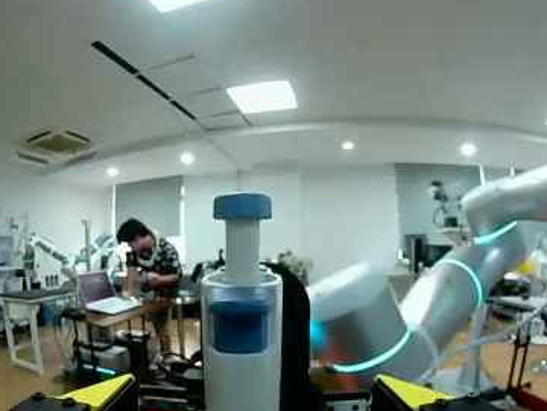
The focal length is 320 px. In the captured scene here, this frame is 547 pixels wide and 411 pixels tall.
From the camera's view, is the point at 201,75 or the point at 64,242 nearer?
the point at 201,75

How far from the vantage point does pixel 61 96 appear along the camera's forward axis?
2484 mm

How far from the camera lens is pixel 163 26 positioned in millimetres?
1882

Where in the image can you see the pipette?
[242,398]

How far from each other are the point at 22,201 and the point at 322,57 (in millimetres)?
4706

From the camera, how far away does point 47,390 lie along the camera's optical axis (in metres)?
1.823

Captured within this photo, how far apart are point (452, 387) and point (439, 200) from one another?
1330 millimetres

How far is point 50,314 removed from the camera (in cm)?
385.0

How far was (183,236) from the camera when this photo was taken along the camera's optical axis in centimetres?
550.8

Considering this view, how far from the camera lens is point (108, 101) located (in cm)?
280.9

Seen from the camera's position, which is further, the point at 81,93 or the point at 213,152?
the point at 213,152

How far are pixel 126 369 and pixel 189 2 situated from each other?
8.916 feet

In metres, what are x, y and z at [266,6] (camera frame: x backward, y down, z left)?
(-1.809, -1.300, 0.021)

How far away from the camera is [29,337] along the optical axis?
3.056m

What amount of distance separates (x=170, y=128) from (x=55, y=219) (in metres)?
2.843

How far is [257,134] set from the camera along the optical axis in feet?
13.020

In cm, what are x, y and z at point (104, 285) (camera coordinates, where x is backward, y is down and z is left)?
(-212.1, 56.1, 126.7)

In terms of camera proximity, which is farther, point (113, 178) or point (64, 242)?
point (113, 178)
